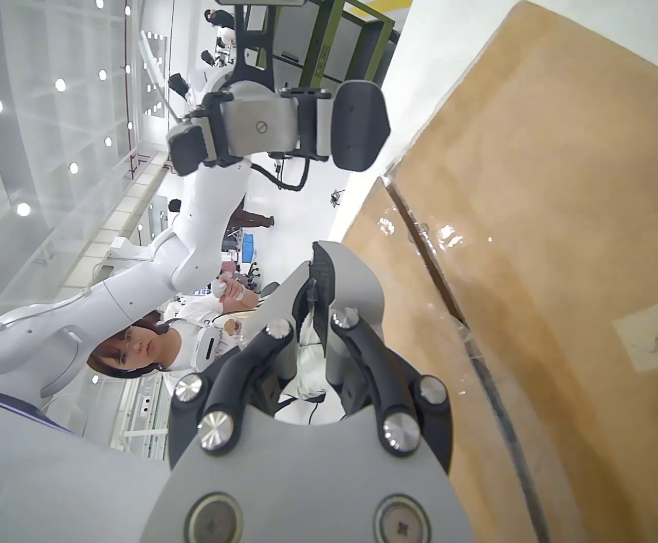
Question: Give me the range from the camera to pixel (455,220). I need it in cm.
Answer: 14.4cm

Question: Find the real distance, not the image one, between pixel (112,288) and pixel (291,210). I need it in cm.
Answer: 279.7cm

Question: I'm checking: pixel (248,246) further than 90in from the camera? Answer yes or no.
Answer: yes

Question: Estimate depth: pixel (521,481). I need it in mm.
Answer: 97mm

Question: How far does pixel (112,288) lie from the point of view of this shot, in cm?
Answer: 41.7cm

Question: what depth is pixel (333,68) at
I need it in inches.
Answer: 61.7in

